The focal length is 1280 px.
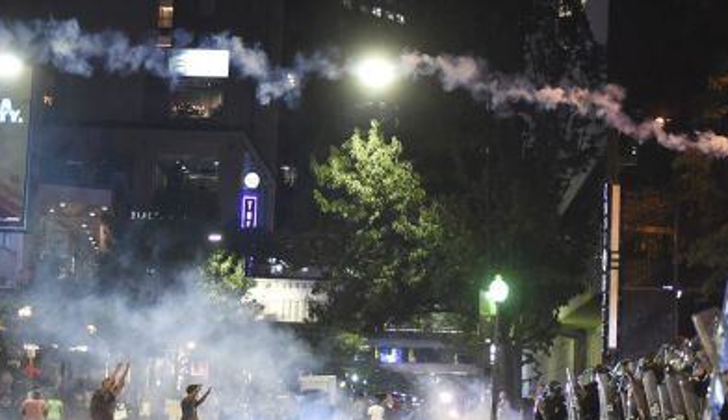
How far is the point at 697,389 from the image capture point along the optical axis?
8.99 m

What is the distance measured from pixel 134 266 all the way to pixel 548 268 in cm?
3306

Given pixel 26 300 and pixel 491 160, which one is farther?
pixel 26 300

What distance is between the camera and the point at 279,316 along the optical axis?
7622 centimetres

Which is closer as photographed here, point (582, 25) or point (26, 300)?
point (582, 25)

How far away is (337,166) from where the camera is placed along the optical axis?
1626 inches

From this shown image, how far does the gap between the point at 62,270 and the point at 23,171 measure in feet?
102

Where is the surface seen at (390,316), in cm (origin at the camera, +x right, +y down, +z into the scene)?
(87, 345, 4120)

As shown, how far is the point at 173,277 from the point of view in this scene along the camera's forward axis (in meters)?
68.7

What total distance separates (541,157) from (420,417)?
40.3 feet

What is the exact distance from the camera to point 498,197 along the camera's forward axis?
127 feet

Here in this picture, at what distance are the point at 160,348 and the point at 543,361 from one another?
20280 millimetres

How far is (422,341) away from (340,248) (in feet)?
124

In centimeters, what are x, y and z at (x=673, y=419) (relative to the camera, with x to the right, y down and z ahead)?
(230, 155, 930)

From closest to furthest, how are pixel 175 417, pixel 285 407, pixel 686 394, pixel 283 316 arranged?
pixel 686 394 < pixel 175 417 < pixel 285 407 < pixel 283 316

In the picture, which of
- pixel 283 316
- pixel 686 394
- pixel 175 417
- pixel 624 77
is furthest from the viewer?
pixel 283 316

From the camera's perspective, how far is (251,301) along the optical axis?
225 feet

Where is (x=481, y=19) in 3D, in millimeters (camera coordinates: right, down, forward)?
(3714, -5962, 40385)

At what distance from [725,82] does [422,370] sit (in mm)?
55812

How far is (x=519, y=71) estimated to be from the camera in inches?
1582

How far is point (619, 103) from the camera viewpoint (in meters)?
32.0

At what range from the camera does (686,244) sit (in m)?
33.0
